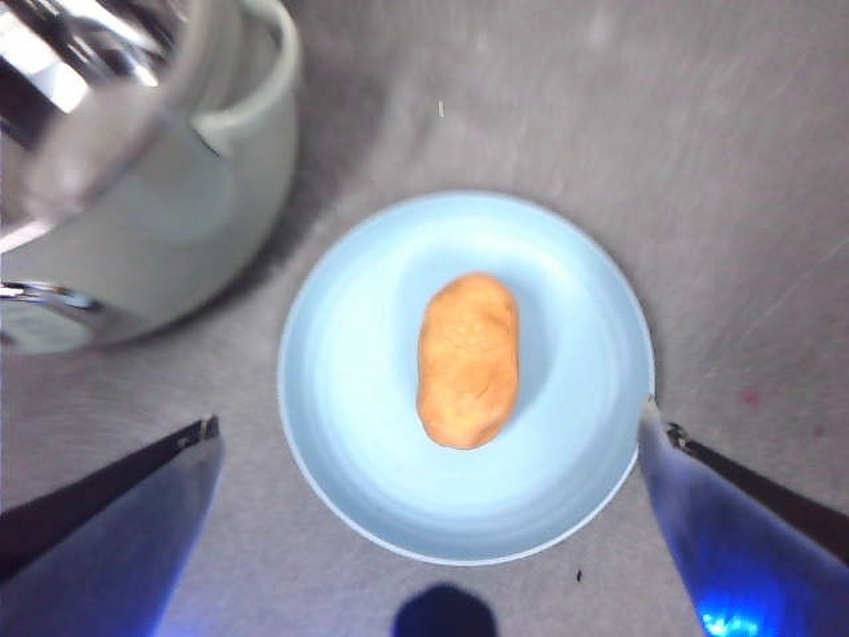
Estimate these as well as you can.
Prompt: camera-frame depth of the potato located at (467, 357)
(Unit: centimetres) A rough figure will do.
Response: Approx. 28 centimetres

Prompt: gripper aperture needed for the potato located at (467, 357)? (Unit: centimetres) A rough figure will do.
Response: Approx. 5 centimetres

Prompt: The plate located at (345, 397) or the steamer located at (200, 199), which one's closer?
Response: The steamer

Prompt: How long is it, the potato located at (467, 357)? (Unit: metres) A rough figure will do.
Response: Approx. 0.09 metres

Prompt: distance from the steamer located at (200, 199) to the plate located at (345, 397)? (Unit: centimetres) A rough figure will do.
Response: Approx. 13 centimetres

